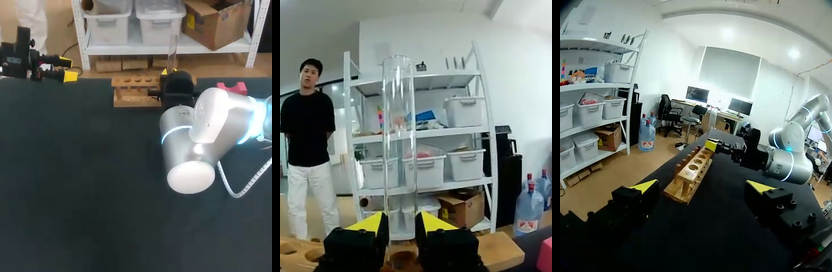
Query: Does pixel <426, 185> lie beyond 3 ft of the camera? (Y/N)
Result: Y.
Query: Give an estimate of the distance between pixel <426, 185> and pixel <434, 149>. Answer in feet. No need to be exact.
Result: ~1 ft.
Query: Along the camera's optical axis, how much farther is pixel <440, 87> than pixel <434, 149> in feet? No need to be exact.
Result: ~2 ft.
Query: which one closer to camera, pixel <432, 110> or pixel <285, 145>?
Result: Pixel <432, 110>.
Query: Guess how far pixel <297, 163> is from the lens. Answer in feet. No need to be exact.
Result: ~4 ft.
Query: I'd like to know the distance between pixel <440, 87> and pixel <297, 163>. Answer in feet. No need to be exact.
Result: ~5 ft.
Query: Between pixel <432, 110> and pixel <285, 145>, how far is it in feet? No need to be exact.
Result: ~11 ft.
